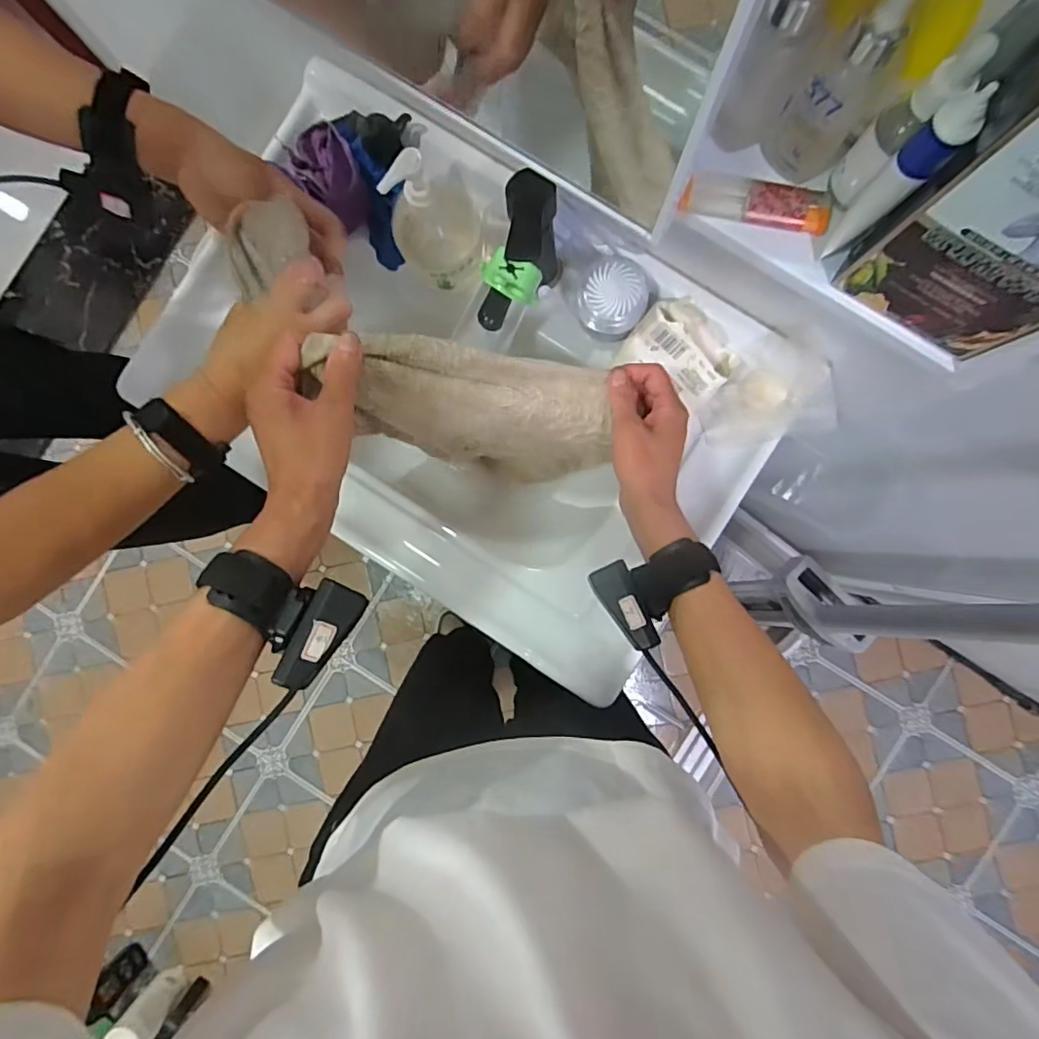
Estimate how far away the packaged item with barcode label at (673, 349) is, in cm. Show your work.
Edges: (642, 318), (723, 384)
Actual span ≈ 10.2 cm
Span in the image = √((723 - 642)² + (384 - 318)²) = 104 px
Focal length ≈ 570 px
Distance = focal length × actual span / span in the image = 570 × 10.2 / 104 = 55.9 cm
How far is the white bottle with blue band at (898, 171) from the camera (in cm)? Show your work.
Edges: (818, 258), (997, 83)
Actual span ≈ 11.7 cm
Span in the image = √((997 - 818)² + (258 - 83)²) = 250 px
Distance = focal length × actual span / span in the image = 570 × 11.7 / 250 = 26.7 cm
